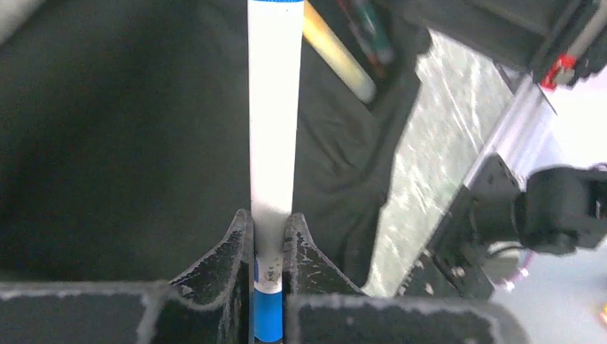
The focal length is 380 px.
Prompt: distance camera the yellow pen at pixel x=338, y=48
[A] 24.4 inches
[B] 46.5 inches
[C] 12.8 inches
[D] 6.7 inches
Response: [C]

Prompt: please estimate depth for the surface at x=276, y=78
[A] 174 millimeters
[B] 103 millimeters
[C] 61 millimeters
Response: [B]

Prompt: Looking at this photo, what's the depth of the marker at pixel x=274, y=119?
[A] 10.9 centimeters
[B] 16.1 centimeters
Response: [A]

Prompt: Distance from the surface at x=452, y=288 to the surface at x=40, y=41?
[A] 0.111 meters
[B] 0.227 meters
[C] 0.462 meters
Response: [C]

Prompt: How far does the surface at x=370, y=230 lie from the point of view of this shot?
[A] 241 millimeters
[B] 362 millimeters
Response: [B]

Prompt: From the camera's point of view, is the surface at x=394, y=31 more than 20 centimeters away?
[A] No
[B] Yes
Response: [B]

